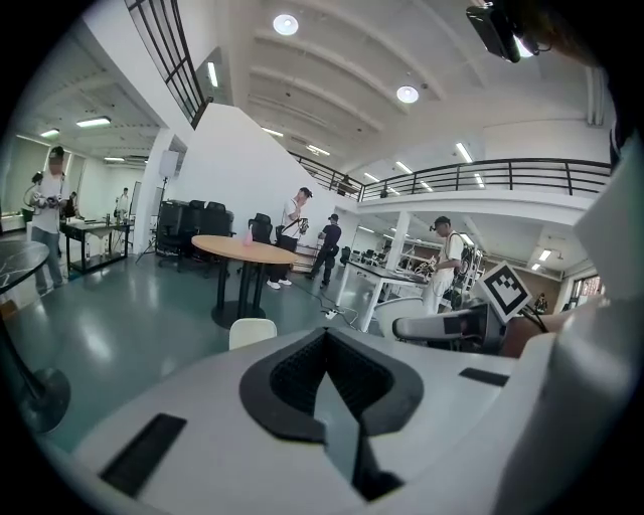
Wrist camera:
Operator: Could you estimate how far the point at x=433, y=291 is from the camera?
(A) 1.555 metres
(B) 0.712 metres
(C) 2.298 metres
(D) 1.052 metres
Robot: A
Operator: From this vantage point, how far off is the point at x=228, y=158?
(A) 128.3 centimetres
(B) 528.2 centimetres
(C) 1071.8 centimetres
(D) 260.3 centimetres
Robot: D
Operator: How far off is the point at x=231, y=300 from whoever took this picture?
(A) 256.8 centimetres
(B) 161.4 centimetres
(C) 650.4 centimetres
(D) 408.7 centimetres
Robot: B
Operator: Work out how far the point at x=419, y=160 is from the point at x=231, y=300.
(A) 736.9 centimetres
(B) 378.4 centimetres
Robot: A
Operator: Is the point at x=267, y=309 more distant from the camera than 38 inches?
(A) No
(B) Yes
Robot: B
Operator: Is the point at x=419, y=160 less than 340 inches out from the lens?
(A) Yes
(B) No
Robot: A
